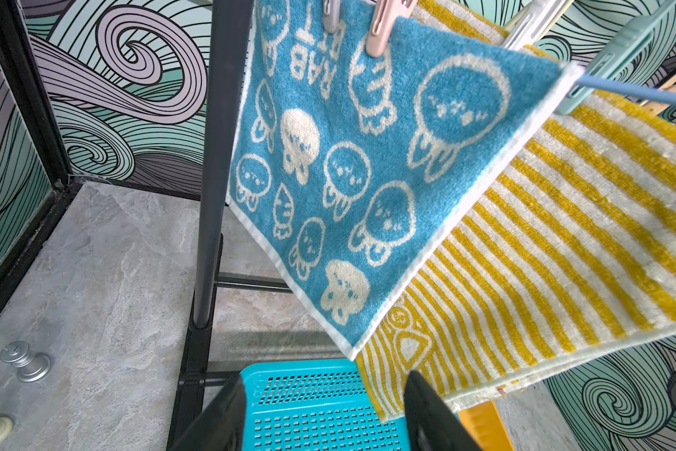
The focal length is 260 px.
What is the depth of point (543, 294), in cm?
19.2
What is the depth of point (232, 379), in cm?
8.8
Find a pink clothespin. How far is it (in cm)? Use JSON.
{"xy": [389, 8], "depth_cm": 15.8}
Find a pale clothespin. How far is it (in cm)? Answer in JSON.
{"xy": [543, 8], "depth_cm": 13.5}
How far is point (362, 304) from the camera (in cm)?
23.2
